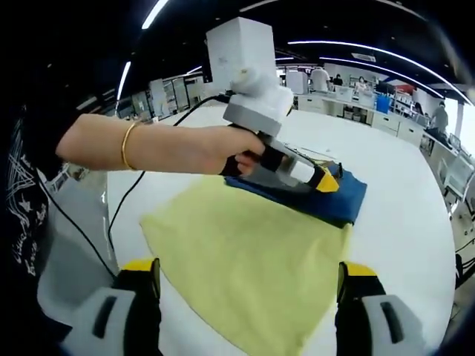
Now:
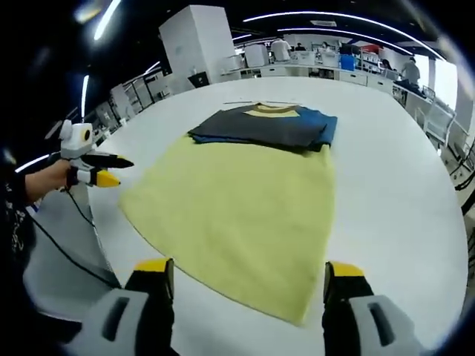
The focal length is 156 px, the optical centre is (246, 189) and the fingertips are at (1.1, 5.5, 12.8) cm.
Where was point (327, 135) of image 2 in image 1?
[354, 209]
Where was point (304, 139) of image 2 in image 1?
[331, 211]
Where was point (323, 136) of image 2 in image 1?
[350, 211]
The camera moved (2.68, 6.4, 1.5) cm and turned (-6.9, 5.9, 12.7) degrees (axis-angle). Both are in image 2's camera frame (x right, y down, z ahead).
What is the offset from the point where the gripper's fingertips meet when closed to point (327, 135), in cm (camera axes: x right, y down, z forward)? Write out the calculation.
Match in image 1: (354, 209)
Lens distortion: too large to triangulate
Depth ≈ 23.7 cm
Right of the camera ≈ 14.4 cm
Down from the camera ≈ -9.6 cm
Offset = (right, down, depth) − fingertips = (14.4, -9.6, 23.7) − (1.1, 5.5, 12.8) = (13.3, -15.1, 10.9) cm
If I closed now, would that point be between the fingertips? no
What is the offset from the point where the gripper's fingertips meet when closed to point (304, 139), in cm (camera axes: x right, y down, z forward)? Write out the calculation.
Match in image 1: (331, 211)
Lens distortion: too large to triangulate
Depth ≈ 24.4 cm
Right of the camera ≈ 10.0 cm
Down from the camera ≈ -8.6 cm
Offset = (right, down, depth) − fingertips = (10.0, -8.6, 24.4) − (1.1, 5.5, 12.8) = (8.9, -14.1, 11.6) cm
If I closed now, would that point be between the fingertips? no
